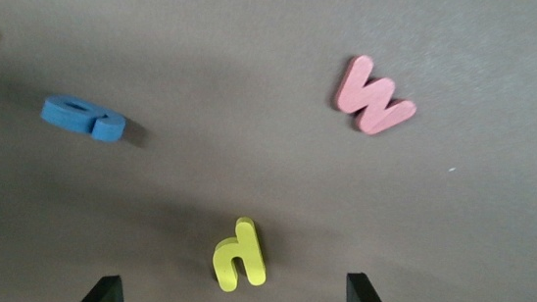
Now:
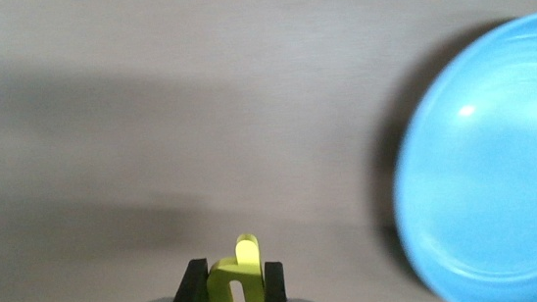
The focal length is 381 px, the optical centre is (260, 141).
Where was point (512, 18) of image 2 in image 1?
out of view
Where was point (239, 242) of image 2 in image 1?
moved
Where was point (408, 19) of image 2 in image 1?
out of view
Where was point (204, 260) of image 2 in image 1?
on the gripper
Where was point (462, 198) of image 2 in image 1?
out of view
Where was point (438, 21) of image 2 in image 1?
out of view
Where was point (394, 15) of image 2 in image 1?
out of view
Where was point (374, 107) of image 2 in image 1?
out of view
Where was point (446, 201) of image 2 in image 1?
out of view
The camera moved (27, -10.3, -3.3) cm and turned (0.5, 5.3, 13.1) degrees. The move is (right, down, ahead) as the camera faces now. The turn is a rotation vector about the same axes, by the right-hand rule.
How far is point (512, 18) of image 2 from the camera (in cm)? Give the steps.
Same point in image 1: out of view, so can't triangulate
Depth ≈ 23.8 cm
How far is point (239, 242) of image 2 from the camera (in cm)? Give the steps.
Same point in image 1: it moved, so can't triangulate
Depth ≈ 14.1 cm
